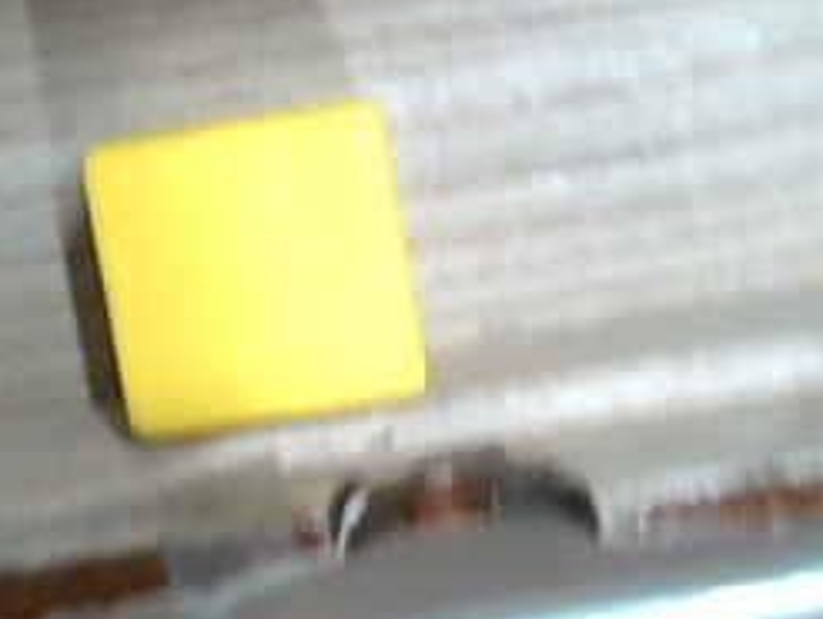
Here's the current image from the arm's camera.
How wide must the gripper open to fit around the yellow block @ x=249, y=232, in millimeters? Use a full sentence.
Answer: To grasp the yellow block @ x=249, y=232, the gripper must open about 49 mm.
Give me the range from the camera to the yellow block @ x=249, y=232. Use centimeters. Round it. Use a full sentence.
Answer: The depth of the yellow block @ x=249, y=232 is 21 cm.
